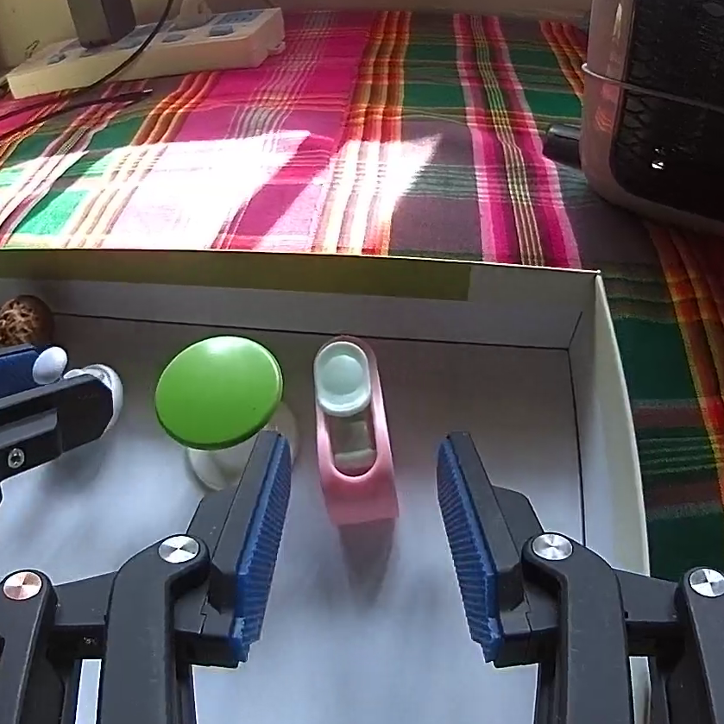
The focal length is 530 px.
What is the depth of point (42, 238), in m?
0.230
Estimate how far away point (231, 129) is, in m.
0.281
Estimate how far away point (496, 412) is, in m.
0.152
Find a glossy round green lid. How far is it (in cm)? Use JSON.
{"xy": [216, 395], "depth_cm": 12.7}
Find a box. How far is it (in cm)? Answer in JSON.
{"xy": [364, 722], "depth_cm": 9.8}
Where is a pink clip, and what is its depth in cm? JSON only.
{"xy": [350, 414], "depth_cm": 13.1}
